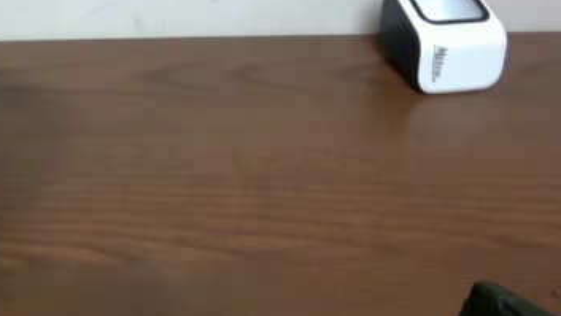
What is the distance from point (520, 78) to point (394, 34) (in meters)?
0.135

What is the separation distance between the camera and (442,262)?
33.2cm

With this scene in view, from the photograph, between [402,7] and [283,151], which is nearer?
[283,151]

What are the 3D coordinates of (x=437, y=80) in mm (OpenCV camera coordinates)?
(142, -72, 495)

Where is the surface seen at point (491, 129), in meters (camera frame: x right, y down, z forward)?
(0.177, -0.025, 0.464)

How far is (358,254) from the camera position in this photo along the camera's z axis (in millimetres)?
330

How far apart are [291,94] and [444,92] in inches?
5.66

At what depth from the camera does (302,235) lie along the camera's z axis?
33.8 centimetres

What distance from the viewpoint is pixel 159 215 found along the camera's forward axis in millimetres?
340

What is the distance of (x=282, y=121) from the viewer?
1.469ft

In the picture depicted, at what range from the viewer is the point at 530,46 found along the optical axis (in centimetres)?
61.9

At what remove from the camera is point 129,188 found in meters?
0.360

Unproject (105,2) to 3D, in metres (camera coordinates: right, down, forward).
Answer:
(-0.196, -0.174, 0.549)

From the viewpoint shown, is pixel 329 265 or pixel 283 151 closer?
pixel 329 265

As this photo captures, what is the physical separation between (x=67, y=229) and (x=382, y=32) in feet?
1.295

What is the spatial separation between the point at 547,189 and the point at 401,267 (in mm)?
148

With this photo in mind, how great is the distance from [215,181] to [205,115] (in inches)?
3.67

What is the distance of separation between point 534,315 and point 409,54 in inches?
17.35

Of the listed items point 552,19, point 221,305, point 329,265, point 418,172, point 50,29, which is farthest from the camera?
point 552,19

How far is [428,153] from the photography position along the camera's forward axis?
0.427m

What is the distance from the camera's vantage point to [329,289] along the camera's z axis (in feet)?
1.003

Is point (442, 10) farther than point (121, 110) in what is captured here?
Yes

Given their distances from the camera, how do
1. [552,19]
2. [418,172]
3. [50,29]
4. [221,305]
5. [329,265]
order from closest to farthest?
[221,305], [329,265], [418,172], [50,29], [552,19]
